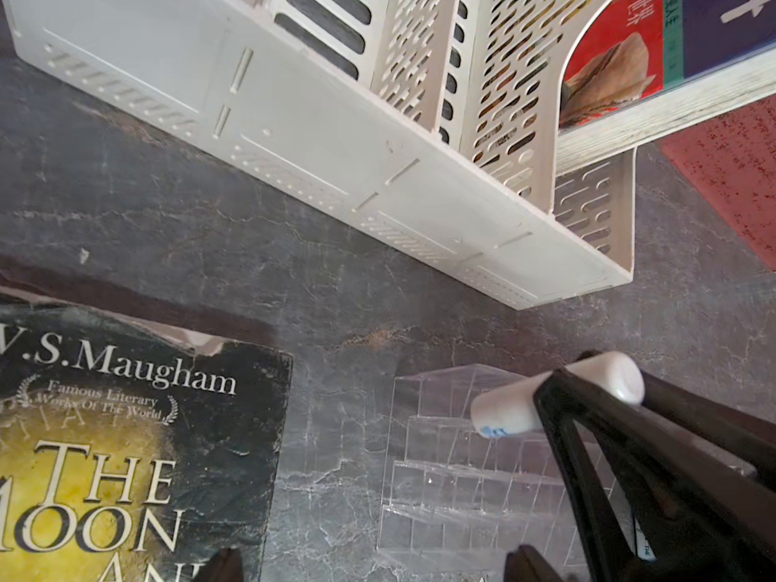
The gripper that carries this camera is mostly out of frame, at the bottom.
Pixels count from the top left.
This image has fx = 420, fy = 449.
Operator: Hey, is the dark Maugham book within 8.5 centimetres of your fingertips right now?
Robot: No.
